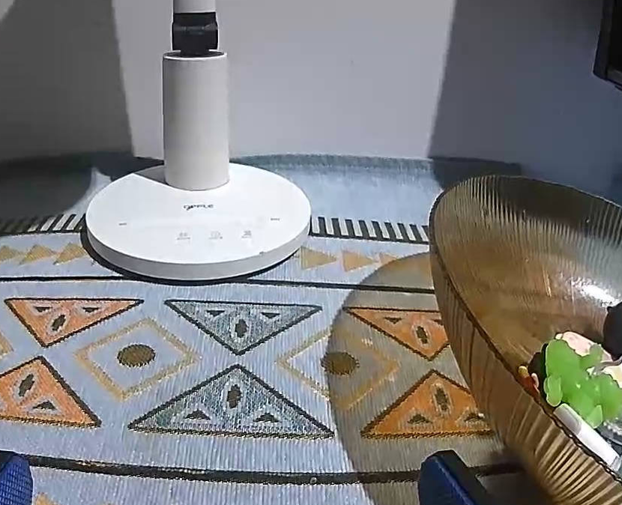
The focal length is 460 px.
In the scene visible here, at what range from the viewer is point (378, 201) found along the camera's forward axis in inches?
15.24

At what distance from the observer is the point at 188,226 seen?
0.286m

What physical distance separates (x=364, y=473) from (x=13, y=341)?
18.7cm

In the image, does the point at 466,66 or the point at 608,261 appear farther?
the point at 466,66

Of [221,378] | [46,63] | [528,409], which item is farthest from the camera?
[46,63]

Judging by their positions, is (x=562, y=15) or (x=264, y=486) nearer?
(x=264, y=486)

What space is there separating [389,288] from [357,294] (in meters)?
0.024

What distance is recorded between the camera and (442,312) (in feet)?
0.597

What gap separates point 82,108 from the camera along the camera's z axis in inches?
14.26

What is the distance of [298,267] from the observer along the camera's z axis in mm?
290

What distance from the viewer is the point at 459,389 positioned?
0.217 meters

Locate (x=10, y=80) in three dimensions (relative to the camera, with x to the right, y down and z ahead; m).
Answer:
(-0.259, -0.169, 0.334)

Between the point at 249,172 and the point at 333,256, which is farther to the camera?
the point at 249,172

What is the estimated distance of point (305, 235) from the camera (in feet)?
0.996

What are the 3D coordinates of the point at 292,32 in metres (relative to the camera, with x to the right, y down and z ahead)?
(-0.008, -0.183, 0.354)

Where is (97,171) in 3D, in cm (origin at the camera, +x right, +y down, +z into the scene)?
(-19.0, -8.0, 38.6)

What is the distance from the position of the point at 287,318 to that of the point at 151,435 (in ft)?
0.328

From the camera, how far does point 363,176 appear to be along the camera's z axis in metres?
0.415

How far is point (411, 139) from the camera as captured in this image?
415mm

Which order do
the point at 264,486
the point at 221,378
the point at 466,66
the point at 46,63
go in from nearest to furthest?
the point at 264,486, the point at 221,378, the point at 46,63, the point at 466,66

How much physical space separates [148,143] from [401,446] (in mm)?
330

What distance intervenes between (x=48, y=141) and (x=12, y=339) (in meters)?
0.242

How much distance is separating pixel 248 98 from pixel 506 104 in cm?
24.2
